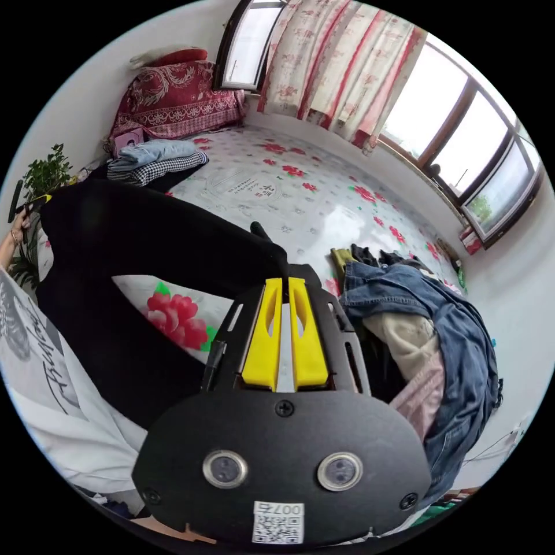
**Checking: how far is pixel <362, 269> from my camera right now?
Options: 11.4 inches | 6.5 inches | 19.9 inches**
19.9 inches

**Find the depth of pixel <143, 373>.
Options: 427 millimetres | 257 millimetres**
257 millimetres

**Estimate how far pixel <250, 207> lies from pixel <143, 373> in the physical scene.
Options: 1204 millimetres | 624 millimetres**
624 millimetres

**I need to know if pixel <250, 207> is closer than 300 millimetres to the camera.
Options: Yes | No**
No

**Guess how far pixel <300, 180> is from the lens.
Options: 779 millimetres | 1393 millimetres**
779 millimetres

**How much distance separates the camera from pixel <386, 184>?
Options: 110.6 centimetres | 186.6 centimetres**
110.6 centimetres

